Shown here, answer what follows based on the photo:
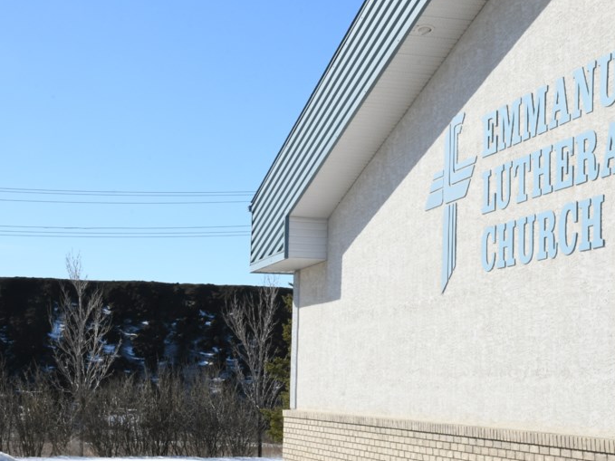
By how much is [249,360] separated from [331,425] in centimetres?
2341

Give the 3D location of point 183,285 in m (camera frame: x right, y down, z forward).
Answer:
(-6.76, 3.01, 52.03)

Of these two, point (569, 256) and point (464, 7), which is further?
point (464, 7)

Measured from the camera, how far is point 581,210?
9786mm

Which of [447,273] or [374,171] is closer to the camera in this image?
[447,273]

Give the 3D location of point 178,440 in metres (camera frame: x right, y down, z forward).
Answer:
(-4.04, 6.60, 30.10)

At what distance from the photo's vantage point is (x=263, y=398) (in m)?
36.3

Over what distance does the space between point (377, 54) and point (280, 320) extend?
115ft

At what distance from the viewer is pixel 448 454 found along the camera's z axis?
1202cm

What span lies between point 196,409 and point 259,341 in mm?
10786

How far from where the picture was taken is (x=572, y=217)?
9968mm

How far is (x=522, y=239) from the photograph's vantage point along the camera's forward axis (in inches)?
428

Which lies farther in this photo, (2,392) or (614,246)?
(2,392)

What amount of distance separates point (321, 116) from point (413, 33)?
3678 mm

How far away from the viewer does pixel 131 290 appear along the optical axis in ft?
167

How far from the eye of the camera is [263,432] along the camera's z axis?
33532 mm

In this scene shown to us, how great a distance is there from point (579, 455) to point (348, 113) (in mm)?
7244

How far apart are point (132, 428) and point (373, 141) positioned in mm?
17677

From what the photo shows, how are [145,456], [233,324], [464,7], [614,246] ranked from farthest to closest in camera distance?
[233,324] > [145,456] > [464,7] > [614,246]

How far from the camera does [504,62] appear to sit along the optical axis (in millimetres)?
11553

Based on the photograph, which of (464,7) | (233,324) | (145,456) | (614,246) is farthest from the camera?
(233,324)

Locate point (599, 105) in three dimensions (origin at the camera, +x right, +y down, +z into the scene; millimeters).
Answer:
(2978, -1276, 9594)

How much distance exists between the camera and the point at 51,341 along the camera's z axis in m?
48.0
